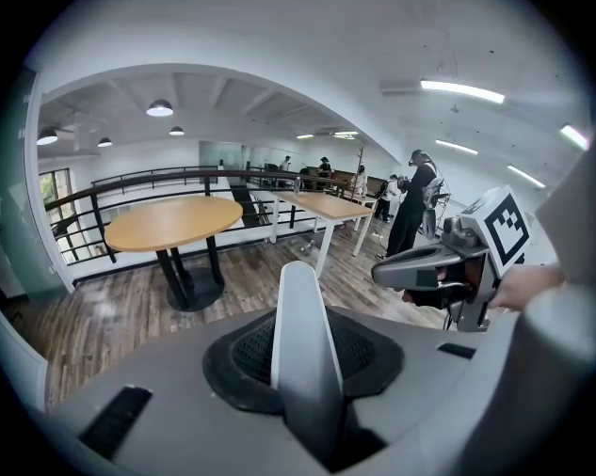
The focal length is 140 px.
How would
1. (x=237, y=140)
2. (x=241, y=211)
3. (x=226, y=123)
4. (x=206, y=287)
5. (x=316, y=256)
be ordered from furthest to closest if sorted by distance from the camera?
(x=237, y=140), (x=226, y=123), (x=316, y=256), (x=206, y=287), (x=241, y=211)

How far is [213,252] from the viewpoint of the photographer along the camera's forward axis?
1096mm

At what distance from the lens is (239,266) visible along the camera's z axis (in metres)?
1.512

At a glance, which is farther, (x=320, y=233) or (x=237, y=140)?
(x=237, y=140)

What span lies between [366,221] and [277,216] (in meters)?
1.248

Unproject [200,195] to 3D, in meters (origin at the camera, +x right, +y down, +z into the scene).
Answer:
(-1.066, -0.465, 1.343)

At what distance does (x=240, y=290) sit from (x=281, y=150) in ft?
23.150

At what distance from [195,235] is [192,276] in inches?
37.64

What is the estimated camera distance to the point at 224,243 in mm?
1735

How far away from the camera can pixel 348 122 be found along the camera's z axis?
210.2 centimetres

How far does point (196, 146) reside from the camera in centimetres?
472.3

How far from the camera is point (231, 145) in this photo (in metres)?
5.831

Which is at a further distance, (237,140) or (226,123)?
(237,140)

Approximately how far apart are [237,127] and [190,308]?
7.244 meters

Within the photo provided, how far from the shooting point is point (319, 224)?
284.9 cm

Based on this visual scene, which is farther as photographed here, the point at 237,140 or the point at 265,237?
the point at 237,140

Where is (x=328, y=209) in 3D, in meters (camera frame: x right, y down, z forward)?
(0.296, -0.283, 1.363)

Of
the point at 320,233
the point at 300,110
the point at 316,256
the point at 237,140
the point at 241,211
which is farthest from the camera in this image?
the point at 237,140

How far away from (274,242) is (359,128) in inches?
106.99

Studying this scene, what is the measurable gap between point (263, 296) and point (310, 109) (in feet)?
18.354

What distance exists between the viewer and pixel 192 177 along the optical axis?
1261mm

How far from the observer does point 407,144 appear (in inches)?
157.87

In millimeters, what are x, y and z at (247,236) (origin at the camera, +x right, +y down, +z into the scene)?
(-719, -20, 1951)
